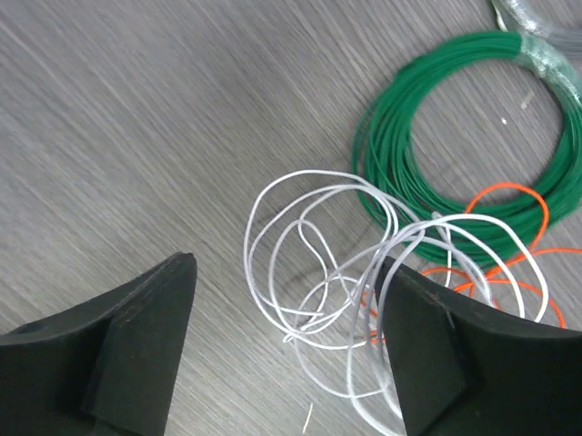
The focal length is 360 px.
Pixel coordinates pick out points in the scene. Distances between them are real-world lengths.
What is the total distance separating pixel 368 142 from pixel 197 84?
0.098 m

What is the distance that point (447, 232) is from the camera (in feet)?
0.699

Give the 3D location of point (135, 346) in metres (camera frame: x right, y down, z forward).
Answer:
(-0.040, 0.032, 0.090)

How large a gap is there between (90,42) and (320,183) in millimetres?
144

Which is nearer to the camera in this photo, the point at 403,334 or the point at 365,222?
the point at 403,334

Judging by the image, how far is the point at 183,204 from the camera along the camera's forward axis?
0.673 feet

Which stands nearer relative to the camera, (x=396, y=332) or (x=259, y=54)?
(x=396, y=332)

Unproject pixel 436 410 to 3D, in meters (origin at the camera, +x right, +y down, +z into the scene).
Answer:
(0.036, 0.047, 0.087)

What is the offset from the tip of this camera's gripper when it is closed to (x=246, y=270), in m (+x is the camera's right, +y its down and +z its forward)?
(-0.024, 0.012, 0.065)

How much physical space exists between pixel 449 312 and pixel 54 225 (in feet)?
0.691

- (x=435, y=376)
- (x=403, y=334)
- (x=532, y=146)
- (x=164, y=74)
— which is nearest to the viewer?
(x=435, y=376)

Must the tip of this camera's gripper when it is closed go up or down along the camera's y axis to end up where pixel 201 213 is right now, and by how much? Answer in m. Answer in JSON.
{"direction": "up", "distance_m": 0.022}

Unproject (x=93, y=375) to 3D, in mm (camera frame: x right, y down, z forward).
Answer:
(-40, 31, 71)

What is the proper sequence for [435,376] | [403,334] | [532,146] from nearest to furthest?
[435,376] < [403,334] < [532,146]

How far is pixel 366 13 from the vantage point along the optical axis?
191 mm

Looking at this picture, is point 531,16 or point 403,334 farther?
point 531,16

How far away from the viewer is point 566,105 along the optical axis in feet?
0.657

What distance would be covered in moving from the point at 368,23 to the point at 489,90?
8.0cm

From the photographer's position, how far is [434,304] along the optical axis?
90 mm

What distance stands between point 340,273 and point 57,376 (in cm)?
17.4

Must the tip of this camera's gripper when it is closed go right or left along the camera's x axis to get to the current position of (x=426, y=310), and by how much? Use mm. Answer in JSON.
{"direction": "right", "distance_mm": 39}

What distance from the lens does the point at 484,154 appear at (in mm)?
211

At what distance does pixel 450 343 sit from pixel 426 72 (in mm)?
157

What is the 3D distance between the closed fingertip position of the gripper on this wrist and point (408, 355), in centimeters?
6.2

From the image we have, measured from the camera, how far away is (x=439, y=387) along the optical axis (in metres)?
0.085

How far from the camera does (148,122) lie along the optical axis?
19.5cm

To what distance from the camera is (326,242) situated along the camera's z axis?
0.706 ft
